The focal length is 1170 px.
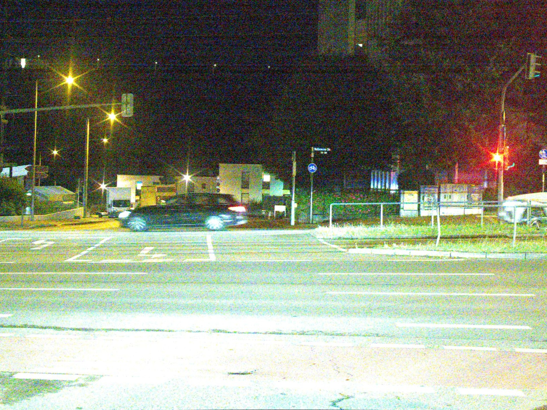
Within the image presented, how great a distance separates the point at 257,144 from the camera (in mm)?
79154

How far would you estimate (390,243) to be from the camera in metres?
30.1

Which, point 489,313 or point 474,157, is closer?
point 489,313

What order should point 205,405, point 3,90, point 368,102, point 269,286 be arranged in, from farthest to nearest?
point 3,90
point 368,102
point 269,286
point 205,405

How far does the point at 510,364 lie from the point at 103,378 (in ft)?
12.4

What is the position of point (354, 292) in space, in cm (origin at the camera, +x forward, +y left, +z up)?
(1724, -118, -129)

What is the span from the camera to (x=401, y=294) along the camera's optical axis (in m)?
17.0

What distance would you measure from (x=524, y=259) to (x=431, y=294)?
6.53m

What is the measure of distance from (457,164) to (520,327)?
40.9m

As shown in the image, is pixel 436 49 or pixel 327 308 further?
pixel 436 49

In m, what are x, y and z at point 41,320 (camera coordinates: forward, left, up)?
(13.48, 2.67, -1.32)

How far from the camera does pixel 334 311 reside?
1482 centimetres

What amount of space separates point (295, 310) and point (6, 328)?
3.89 m

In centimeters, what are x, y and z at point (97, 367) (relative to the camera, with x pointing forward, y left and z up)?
(1002, 150, -138)

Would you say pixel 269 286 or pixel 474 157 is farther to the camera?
pixel 474 157

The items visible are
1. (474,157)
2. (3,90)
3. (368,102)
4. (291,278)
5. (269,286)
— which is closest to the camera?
(269,286)

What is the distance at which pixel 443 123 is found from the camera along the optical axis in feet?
178

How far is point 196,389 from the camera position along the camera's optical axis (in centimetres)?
904

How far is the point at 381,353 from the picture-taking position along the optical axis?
11190mm

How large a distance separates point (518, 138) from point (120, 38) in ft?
78.1

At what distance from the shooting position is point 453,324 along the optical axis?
13726mm

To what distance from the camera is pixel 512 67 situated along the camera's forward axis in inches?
2037

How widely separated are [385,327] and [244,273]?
7.33 m
